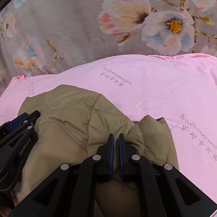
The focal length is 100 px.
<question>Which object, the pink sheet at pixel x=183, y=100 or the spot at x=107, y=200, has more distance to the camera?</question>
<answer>the pink sheet at pixel x=183, y=100</answer>
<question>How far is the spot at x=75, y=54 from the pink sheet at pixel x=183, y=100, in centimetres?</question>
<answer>39.3 cm</answer>
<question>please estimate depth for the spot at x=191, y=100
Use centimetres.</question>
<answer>15.7 cm</answer>
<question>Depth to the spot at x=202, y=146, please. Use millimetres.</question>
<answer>98 mm</answer>
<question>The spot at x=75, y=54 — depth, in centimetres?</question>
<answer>35.6 cm</answer>
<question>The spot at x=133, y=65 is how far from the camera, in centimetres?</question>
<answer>27.2 cm</answer>
